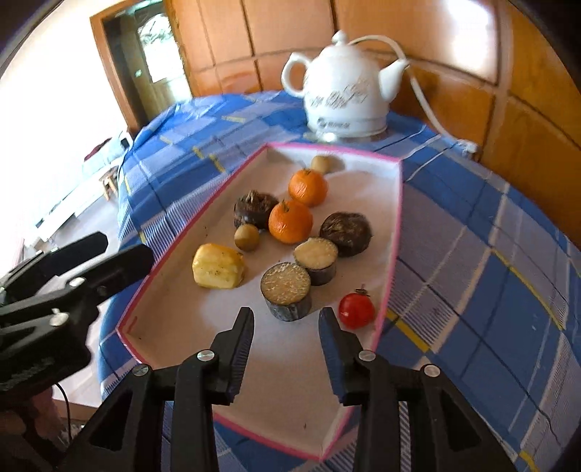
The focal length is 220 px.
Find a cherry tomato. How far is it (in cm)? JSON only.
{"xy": [356, 310], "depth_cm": 14.2}
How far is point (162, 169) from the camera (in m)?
0.354
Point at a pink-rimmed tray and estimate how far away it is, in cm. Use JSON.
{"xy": [382, 212], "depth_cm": 21.7}
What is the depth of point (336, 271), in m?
0.185
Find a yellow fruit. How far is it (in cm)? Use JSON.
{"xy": [218, 271], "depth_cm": 17.9}
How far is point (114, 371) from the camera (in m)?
0.161
